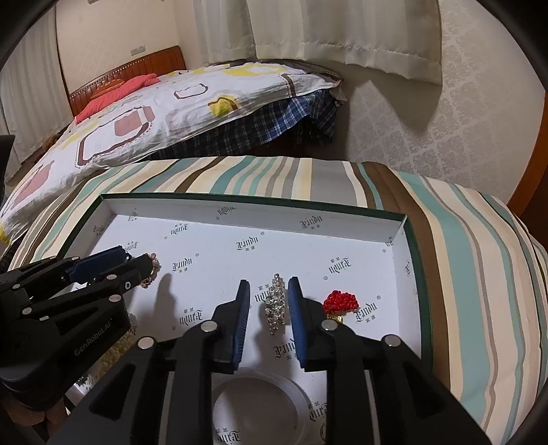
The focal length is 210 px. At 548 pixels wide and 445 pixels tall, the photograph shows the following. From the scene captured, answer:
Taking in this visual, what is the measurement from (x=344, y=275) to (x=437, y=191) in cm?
23.2

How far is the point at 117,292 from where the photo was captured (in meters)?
0.089

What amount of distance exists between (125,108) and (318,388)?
933 millimetres

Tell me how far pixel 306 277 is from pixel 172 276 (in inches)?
4.26

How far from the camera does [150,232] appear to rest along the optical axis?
193 millimetres

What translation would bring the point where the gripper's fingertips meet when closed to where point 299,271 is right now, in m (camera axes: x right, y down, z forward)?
(0.023, -0.009, 0.025)

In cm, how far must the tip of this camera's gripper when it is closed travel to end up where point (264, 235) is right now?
6.1

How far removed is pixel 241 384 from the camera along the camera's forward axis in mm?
106

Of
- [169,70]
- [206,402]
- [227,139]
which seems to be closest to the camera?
[206,402]

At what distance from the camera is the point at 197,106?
48.8 cm

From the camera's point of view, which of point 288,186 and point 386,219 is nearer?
point 386,219

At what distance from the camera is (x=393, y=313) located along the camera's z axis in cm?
12.4

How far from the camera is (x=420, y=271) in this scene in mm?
112

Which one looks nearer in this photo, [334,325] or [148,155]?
[334,325]

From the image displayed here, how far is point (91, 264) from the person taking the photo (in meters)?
0.120

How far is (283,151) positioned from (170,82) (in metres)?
0.839

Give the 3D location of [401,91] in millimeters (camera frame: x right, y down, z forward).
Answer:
(422, -449, 439)

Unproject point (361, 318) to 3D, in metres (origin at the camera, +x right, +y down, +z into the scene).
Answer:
(0.065, 0.058, 0.127)

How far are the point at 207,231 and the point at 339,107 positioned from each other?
79.9cm

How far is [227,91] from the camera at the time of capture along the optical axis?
51.6 centimetres

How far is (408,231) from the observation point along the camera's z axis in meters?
0.133

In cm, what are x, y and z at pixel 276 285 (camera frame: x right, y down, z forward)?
(0.6, 3.6, 14.7)

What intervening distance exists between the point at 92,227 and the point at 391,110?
2.670 feet

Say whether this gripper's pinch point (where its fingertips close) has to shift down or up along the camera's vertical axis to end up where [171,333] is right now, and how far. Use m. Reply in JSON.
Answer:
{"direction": "down", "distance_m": 0.036}

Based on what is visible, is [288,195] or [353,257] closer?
[353,257]

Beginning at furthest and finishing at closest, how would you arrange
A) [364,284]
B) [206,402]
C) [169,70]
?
1. [169,70]
2. [364,284]
3. [206,402]

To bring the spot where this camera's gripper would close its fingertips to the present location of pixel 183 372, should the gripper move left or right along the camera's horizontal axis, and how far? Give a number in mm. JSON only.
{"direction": "left", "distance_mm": 27}
